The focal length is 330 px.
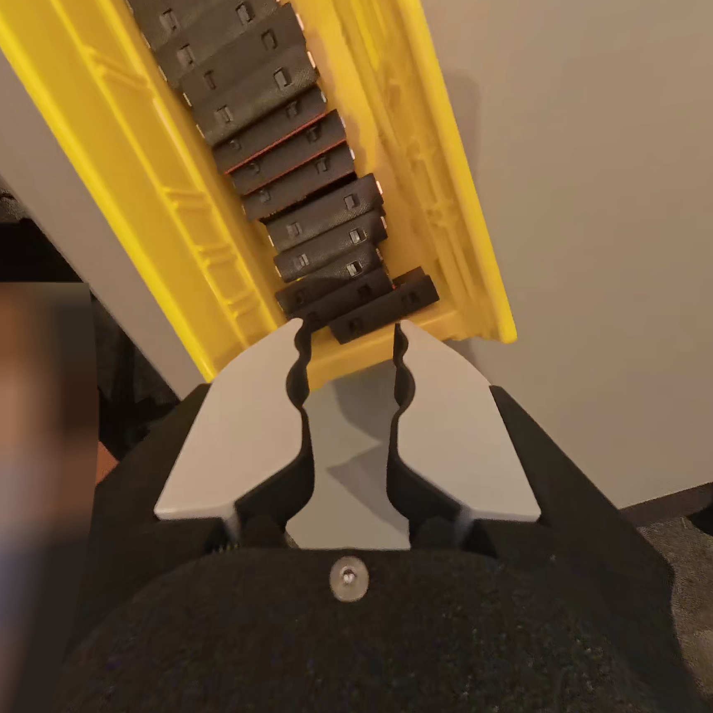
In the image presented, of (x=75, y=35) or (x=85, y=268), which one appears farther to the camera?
(x=85, y=268)

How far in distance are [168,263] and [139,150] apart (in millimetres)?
44

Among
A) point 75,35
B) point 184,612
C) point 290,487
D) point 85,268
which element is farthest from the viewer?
point 85,268

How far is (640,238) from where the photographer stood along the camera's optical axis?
0.18 m

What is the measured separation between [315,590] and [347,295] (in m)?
0.13

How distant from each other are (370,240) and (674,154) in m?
0.16

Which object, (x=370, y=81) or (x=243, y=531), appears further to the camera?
(x=370, y=81)

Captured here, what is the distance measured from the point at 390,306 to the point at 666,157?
0.516 feet

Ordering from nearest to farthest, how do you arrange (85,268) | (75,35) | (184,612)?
(184,612) → (75,35) → (85,268)

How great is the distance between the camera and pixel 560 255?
7.39 inches

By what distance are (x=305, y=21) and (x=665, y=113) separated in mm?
180

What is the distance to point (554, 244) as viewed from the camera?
18.6 centimetres

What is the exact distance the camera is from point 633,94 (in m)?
0.16

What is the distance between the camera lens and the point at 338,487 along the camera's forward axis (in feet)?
0.87

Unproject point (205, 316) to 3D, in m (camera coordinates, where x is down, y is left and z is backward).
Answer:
(-0.015, 0.057, -0.125)

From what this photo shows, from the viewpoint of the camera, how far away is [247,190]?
0.504 feet

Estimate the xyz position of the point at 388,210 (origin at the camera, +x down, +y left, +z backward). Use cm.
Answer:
(-8.3, -1.8, -18.7)

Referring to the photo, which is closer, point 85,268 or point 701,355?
point 701,355

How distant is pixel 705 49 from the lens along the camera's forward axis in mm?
149

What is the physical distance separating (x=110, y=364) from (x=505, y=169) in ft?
1.46

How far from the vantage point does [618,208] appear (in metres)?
0.18

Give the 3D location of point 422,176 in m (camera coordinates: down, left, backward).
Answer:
(-0.067, -0.024, -0.123)

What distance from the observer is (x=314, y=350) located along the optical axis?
182 mm
